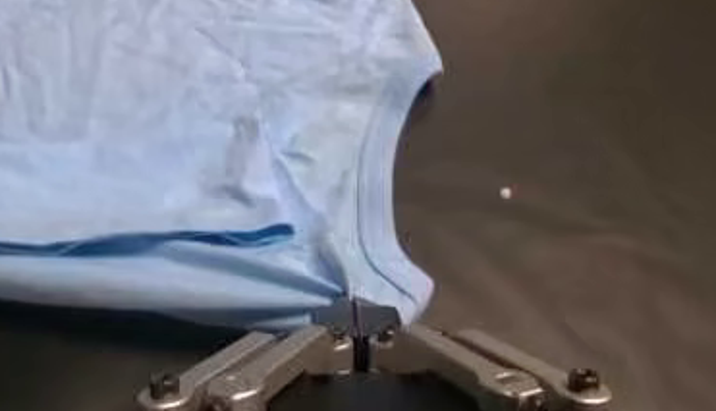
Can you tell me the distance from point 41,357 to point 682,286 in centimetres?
27.6

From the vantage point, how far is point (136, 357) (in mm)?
248

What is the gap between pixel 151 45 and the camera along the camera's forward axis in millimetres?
340

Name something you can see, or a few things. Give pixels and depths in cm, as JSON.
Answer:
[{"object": "shirt", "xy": [51, 87], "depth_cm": 30.8}]

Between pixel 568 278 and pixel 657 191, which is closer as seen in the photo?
pixel 568 278

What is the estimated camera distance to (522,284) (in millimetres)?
290

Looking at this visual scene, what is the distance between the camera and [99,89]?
31.0 centimetres

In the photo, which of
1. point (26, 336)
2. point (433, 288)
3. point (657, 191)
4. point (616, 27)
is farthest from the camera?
point (616, 27)

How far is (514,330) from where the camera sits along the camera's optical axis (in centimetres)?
27.5

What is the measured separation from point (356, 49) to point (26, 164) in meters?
0.183

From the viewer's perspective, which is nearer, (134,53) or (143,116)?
(143,116)

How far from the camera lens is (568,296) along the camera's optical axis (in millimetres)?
289

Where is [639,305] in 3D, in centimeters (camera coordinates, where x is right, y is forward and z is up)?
(12.4, 29.0, -4.4)

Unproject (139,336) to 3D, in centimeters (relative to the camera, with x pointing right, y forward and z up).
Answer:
(-8.8, 25.4, -5.2)

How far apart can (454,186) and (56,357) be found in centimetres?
19.3

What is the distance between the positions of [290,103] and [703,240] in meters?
0.212

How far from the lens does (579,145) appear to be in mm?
347

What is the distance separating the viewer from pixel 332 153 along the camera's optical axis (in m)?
0.300
